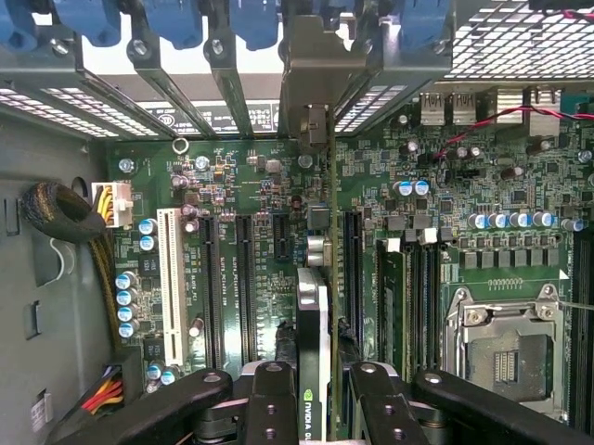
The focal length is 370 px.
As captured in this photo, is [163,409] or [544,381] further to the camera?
[544,381]

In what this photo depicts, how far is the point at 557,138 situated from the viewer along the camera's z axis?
218 mm

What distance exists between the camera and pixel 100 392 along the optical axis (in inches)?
6.87

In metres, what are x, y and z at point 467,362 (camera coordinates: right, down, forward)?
(0.104, 0.083, 0.221)

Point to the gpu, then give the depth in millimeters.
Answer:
(314, 334), 134 millimeters

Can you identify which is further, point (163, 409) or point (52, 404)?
point (52, 404)

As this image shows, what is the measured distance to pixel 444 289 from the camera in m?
0.22

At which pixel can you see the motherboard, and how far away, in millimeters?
(269, 185), 209 millimeters

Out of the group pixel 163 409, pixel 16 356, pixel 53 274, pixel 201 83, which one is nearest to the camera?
pixel 163 409

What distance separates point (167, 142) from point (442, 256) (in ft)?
0.57

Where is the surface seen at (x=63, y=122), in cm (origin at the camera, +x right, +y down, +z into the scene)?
(-9.9, -4.4, 15.3)

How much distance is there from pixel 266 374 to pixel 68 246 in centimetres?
11.8

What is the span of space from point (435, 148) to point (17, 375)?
227 millimetres

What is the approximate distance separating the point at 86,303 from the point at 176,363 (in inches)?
2.23

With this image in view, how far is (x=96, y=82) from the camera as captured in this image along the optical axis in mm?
109

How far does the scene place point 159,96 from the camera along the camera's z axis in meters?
0.13

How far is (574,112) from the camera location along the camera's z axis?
0.21m

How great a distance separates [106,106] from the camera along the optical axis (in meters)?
0.13

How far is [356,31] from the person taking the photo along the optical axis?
0.10 m
